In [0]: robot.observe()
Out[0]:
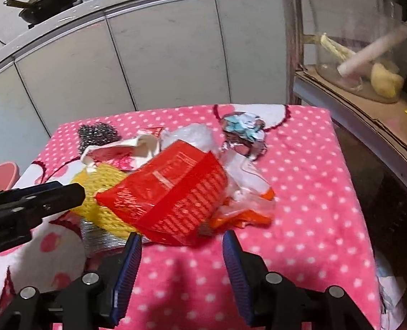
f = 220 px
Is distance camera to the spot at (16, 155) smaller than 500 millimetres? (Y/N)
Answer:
N
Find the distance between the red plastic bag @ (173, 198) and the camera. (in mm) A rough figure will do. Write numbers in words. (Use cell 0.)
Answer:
one hundred forty-three millimetres
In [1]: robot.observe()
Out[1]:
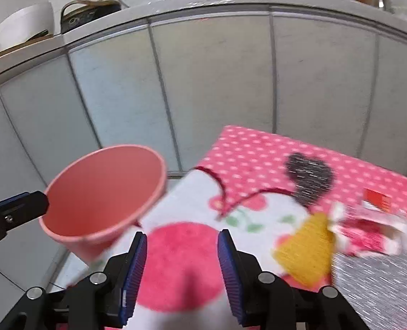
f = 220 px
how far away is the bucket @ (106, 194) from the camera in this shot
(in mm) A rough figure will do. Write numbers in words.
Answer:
four hundred thirty millimetres
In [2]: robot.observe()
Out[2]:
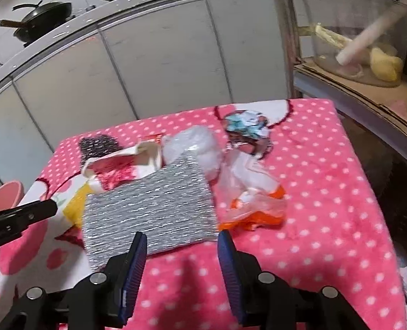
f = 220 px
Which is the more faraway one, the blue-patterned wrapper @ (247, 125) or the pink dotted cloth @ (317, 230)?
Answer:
the blue-patterned wrapper
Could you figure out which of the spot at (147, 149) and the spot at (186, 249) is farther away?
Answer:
the spot at (147, 149)
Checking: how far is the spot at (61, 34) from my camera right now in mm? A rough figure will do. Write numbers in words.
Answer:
five hundred forty-five millimetres
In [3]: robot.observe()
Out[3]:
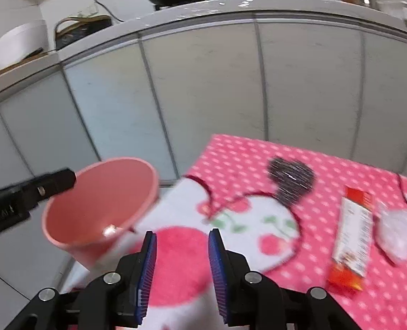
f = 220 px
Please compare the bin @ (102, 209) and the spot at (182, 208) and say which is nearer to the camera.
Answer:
the spot at (182, 208)
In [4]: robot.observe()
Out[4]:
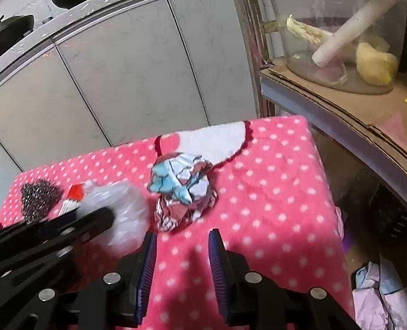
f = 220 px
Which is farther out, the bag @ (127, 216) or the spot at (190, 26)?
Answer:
the spot at (190, 26)
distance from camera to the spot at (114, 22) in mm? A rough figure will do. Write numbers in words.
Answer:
five hundred fifty-eight millimetres
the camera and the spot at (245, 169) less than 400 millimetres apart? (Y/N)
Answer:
Y
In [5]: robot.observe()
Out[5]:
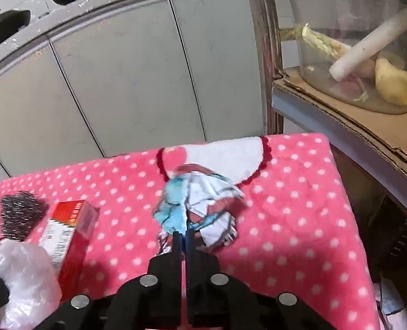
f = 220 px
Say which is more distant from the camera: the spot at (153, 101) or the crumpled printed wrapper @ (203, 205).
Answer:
the spot at (153, 101)
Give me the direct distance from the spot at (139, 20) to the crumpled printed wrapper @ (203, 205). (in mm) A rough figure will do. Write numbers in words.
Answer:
six hundred sixty-two millimetres
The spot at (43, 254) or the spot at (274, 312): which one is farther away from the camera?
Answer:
the spot at (43, 254)
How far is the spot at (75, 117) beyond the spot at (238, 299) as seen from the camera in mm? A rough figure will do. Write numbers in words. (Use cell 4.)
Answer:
six hundred twelve millimetres
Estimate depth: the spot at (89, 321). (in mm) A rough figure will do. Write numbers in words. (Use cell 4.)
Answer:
forty-eight millimetres
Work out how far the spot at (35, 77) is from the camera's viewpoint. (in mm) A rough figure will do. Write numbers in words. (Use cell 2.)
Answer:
five hundred ninety-six millimetres
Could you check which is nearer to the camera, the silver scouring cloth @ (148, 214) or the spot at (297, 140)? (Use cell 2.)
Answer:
the silver scouring cloth @ (148, 214)
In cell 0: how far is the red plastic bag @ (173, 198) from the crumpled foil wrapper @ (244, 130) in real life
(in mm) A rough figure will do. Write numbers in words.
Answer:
one hundred twenty-five millimetres
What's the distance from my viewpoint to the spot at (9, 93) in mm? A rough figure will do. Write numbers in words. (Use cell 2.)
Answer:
five hundred seventy-seven millimetres
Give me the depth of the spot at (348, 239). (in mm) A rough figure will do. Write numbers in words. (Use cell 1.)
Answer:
one hundred sixty-six millimetres
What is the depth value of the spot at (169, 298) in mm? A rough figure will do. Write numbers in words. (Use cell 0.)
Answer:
one hundred fifty millimetres
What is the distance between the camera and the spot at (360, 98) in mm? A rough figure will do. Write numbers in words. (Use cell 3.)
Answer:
six hundred fifty-two millimetres
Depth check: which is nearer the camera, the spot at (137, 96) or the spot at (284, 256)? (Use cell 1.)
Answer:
the spot at (284, 256)
